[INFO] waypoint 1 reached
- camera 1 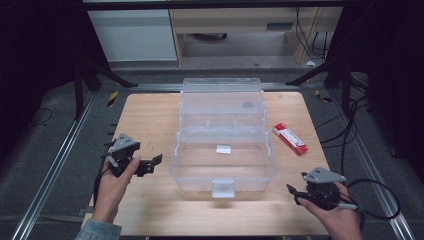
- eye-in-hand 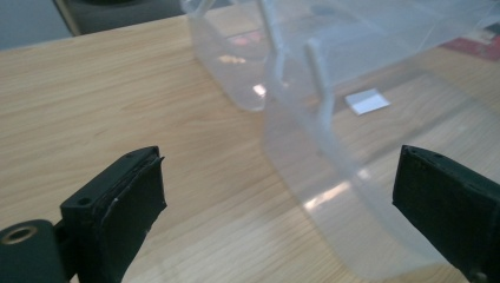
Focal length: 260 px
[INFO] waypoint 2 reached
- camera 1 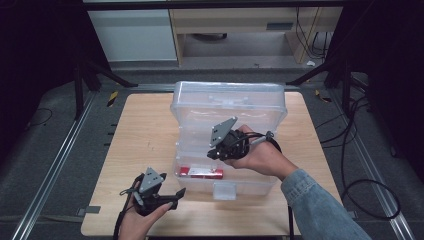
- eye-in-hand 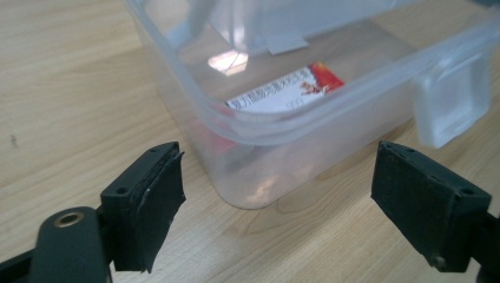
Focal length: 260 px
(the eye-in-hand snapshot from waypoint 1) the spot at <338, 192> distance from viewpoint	25.2 cm
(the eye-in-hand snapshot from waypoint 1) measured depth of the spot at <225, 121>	29.7 cm
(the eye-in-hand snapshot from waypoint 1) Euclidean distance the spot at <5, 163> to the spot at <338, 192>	32.5 cm
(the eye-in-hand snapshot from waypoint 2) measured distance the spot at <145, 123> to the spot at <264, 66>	13.9 cm
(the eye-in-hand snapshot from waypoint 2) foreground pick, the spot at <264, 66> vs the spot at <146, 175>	the spot at <146, 175>
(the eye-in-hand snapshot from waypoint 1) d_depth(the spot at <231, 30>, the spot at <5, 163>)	17.4 cm
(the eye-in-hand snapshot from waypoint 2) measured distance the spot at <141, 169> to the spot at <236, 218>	11.5 cm
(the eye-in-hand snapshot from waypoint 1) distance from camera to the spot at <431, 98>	35.0 cm
